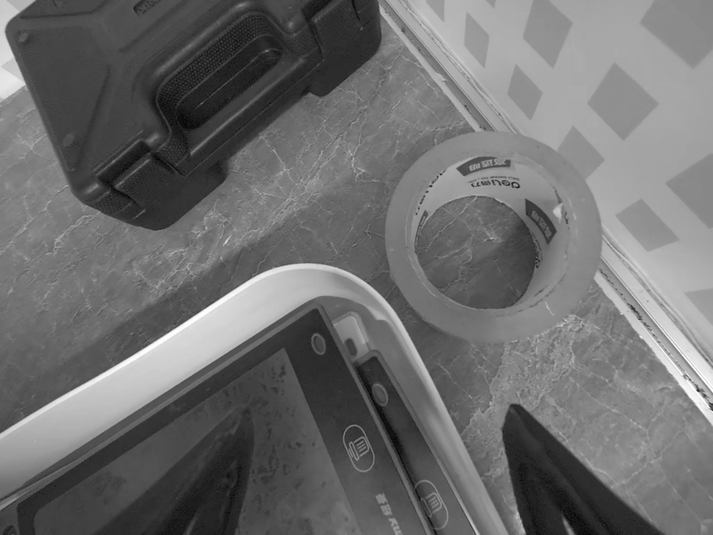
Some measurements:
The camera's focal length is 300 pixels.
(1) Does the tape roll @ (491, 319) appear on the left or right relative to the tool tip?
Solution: Looks like right.
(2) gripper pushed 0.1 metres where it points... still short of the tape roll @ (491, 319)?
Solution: no
